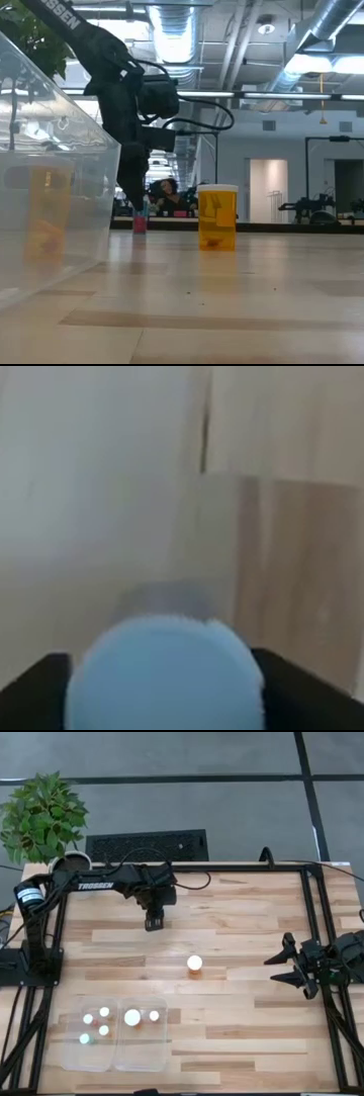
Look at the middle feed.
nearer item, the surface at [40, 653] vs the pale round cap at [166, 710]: The pale round cap at [166, 710].
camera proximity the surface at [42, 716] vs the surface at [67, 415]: The surface at [42, 716].
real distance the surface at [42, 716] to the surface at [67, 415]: 8.2 cm.
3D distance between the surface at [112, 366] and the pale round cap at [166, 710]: 8.5 cm.
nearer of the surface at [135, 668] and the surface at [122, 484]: The surface at [135, 668].
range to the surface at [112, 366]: 14.6 cm.
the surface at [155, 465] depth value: 14.8 cm.
